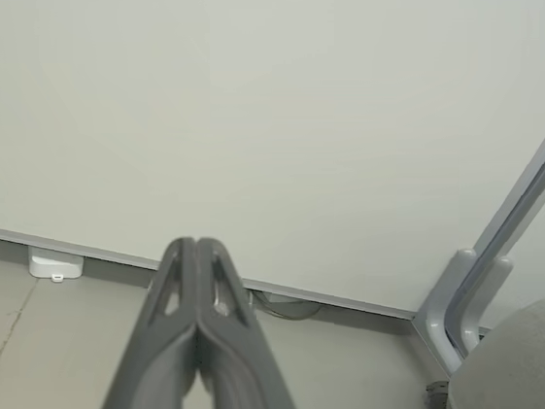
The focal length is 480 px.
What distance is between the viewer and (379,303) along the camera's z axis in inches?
37.38

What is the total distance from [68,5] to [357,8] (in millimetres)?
389

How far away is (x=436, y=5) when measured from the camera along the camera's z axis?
2.253 ft

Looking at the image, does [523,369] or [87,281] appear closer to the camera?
[523,369]

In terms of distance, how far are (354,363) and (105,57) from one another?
68.0 centimetres

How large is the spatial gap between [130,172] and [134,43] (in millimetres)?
199

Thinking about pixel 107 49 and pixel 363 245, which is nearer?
pixel 107 49

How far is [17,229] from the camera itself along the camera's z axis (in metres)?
0.754

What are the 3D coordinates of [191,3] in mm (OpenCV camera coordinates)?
(-108, -270, 633)

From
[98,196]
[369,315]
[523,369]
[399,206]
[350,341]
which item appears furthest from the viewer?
[369,315]

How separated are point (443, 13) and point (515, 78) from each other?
0.529 ft

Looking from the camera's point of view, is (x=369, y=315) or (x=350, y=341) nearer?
(x=350, y=341)

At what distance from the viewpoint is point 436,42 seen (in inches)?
28.06

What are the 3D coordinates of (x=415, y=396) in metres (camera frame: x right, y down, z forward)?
(0.255, 0.346, 0.875)

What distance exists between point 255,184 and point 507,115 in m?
0.405

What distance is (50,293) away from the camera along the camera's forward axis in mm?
767

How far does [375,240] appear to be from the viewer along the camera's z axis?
0.871 m

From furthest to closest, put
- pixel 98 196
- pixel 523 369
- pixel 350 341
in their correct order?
pixel 350 341
pixel 98 196
pixel 523 369

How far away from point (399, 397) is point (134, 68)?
2.329 ft

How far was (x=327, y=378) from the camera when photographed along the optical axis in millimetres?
838

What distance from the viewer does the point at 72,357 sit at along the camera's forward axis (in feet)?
2.218

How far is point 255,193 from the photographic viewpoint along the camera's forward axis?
2.588 feet

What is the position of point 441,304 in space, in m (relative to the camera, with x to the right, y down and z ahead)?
(0.326, 0.196, 0.964)
